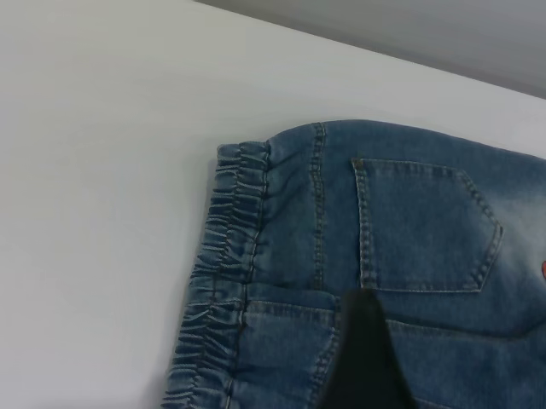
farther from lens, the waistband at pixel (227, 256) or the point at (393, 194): The point at (393, 194).
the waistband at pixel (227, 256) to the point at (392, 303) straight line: 5.5 in.
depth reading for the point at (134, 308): 14.4 in.
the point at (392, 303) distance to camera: 16.5 in.
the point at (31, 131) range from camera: 15.8 in.
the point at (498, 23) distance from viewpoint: 21.6 in.
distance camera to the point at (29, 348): 13.3 in.
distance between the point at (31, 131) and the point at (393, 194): 11.8 in.
